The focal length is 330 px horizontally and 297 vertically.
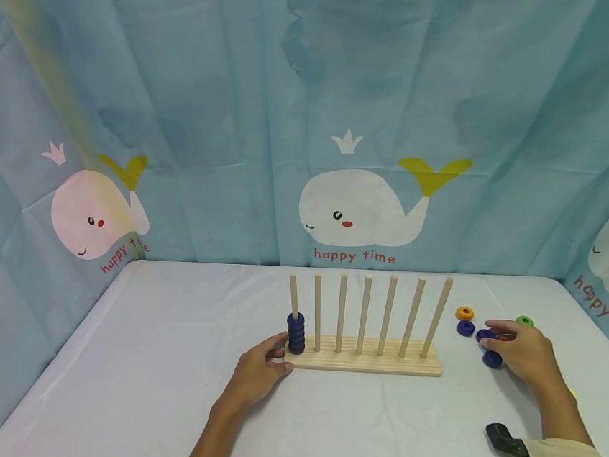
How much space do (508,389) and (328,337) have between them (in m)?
0.293

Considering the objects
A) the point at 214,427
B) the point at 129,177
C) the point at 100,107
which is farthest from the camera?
the point at 129,177

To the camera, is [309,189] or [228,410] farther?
[309,189]

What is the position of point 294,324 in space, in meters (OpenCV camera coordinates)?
(-0.016, 0.173, 0.542)

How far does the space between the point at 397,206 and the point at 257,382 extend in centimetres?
43.6

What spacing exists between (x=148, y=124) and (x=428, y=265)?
66.9 centimetres

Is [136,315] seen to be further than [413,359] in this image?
Yes

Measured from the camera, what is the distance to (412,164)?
2.045ft

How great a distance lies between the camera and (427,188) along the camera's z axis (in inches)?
25.51

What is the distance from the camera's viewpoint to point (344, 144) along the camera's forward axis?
60.5cm

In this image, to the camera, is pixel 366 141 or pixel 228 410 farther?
pixel 366 141

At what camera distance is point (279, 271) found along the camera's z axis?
80.6 cm

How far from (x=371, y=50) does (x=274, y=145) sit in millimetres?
220

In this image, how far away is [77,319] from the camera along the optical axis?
642 mm

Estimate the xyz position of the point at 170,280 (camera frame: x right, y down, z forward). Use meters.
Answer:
(-0.313, 0.135, 0.755)

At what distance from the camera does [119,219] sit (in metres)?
0.762

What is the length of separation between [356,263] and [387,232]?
4.73 inches

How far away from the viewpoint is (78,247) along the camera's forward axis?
2.140 feet

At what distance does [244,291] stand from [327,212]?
26.6 centimetres

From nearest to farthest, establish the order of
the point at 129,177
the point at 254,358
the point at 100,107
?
1. the point at 254,358
2. the point at 100,107
3. the point at 129,177

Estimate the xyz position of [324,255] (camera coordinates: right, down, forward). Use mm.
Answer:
(45, 71, 781)

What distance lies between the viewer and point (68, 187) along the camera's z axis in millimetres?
624

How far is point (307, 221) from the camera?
727 millimetres
